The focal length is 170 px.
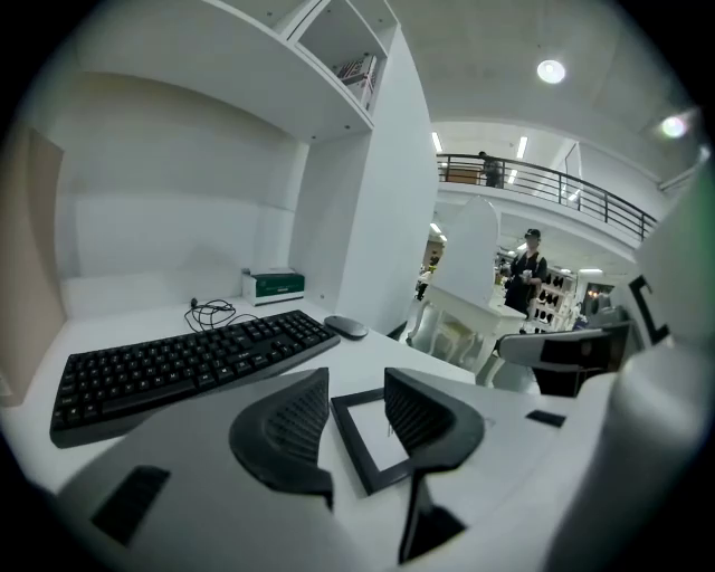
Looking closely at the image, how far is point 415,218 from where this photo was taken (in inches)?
56.48

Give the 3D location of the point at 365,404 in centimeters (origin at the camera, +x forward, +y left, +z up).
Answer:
(18.3, -1.1, -14.8)

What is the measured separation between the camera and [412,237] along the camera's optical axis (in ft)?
4.99

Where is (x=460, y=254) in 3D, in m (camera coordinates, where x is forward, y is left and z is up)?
(1.331, -0.910, 0.275)

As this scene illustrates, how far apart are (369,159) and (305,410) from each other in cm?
48.2

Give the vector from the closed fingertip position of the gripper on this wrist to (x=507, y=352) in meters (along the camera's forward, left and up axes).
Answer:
(0.017, -0.141, -0.013)

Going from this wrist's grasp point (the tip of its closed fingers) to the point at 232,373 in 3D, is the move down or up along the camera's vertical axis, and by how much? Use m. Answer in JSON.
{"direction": "down", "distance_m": 0.052}

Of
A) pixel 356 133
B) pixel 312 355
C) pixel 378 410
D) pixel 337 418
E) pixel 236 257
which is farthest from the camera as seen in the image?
pixel 236 257

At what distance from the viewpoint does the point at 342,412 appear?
163 mm

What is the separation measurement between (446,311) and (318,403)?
5.384 ft

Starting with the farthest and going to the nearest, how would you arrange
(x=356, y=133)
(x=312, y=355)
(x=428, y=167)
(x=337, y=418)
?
(x=428, y=167), (x=356, y=133), (x=312, y=355), (x=337, y=418)

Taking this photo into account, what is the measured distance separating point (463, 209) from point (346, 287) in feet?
5.03

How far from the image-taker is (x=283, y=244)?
0.54m

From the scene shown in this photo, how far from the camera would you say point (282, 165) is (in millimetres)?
443

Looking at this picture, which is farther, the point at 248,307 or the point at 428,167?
the point at 428,167

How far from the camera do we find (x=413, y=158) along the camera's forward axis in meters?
1.10

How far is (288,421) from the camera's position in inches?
2.48

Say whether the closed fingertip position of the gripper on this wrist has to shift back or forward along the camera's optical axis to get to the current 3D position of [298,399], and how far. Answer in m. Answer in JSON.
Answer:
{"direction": "back", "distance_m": 0.037}

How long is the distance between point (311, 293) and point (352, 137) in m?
0.46

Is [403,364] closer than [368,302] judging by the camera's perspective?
Yes

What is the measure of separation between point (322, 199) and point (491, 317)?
1.29 meters

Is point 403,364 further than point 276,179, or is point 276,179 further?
point 276,179

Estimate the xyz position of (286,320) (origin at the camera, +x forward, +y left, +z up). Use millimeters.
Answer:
(320, 141, -69)

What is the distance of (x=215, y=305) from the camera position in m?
0.34

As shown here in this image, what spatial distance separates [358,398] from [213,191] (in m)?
0.55

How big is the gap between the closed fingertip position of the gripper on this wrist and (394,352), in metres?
0.25

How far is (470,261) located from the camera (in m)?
1.21
